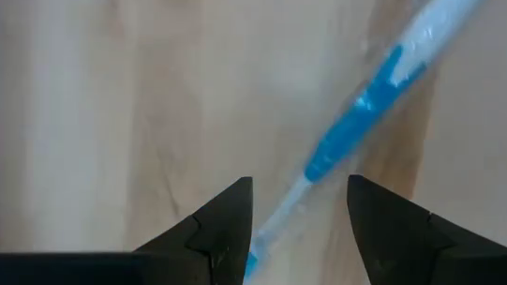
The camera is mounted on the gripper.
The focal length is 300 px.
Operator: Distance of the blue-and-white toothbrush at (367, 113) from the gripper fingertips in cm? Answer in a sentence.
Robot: The gap between the jaw tips and the blue-and-white toothbrush at (367, 113) is about 3.7 centimetres.
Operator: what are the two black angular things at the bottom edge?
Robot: gripper fingers
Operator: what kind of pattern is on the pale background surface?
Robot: blurry brown streaks, like wood grain
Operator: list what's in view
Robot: A slim blue-and-white item that looks like a toothbrush, a pale streaky surface, and two black gripper fingers.
